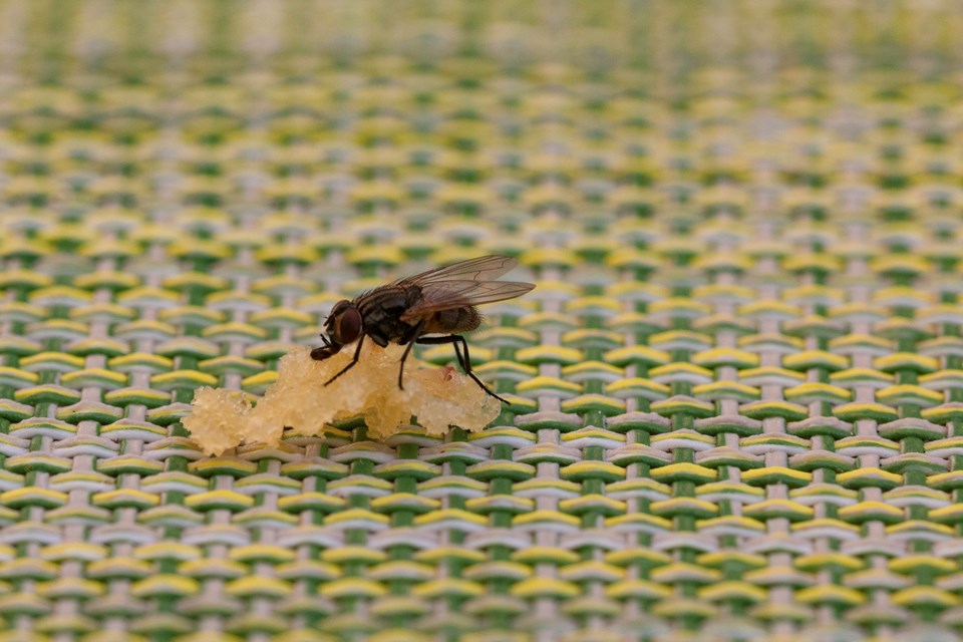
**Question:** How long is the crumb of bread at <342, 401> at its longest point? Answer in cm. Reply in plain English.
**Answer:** End to end, the crumb of bread at <342, 401> spans about 1.0 centimetres.

